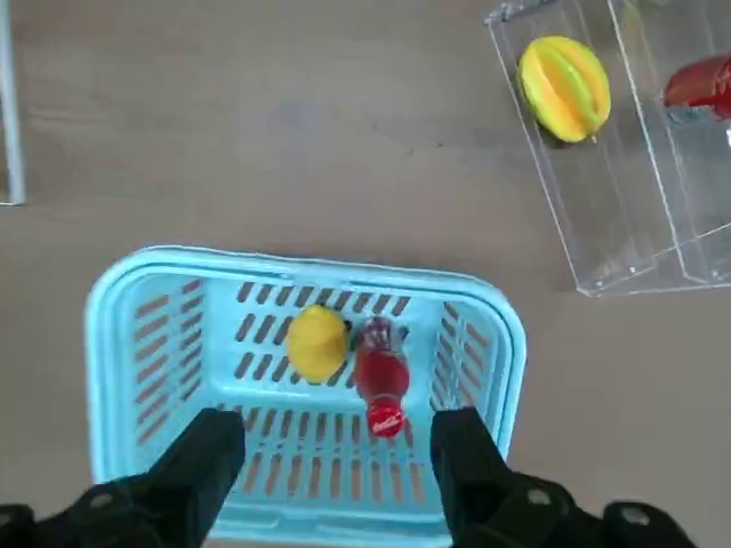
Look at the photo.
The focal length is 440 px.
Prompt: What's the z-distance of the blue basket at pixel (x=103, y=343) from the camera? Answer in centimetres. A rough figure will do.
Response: Around 32 centimetres.

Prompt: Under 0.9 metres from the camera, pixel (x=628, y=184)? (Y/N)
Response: Y.

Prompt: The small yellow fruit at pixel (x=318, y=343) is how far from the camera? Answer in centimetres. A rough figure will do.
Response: Around 45 centimetres.

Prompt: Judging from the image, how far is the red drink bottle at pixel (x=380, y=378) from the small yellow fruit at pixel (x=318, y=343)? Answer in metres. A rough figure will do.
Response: Around 0.10 metres.

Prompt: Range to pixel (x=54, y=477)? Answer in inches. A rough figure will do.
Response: Around 21 inches.

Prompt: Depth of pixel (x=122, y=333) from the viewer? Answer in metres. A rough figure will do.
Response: Around 0.33 metres.

